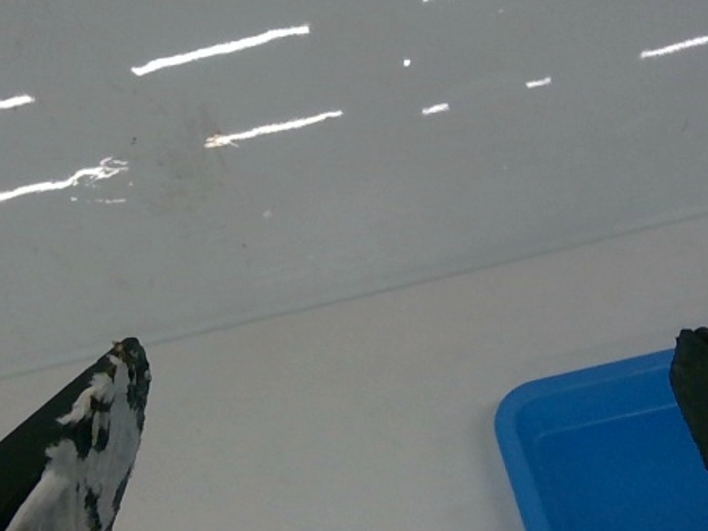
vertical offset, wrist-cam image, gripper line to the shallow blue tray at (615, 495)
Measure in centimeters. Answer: 27.7 cm down
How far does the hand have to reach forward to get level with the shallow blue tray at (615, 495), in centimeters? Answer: roughly 16.9 cm
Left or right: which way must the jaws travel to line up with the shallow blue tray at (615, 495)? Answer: right
